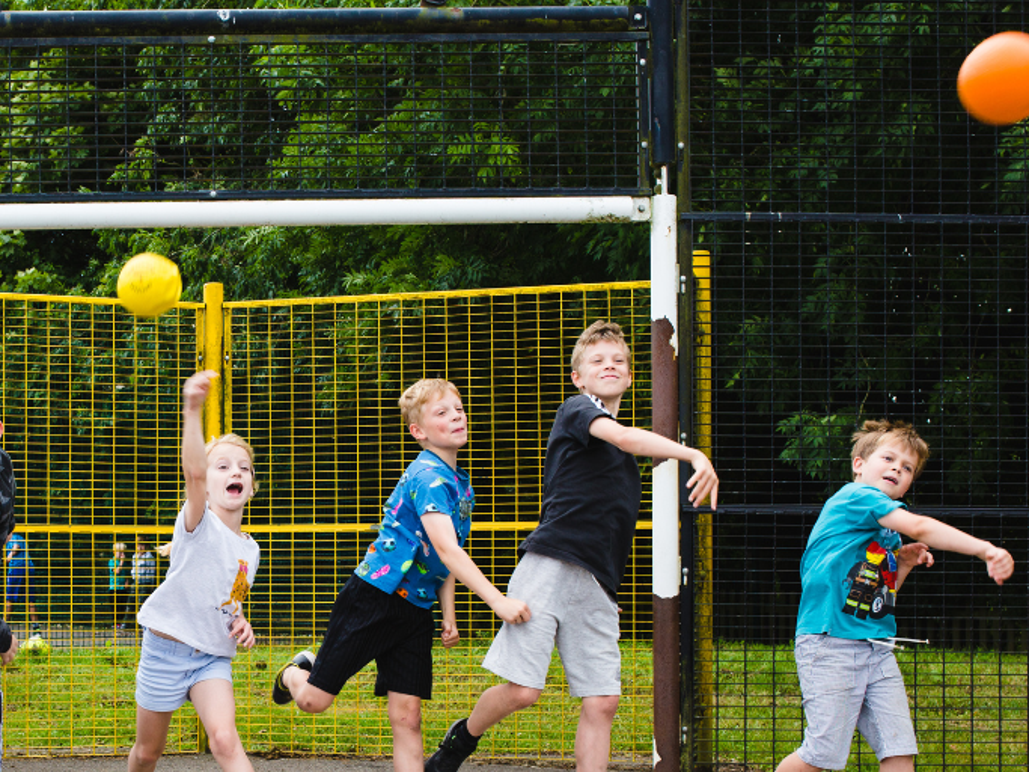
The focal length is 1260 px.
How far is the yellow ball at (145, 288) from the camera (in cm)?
459.0
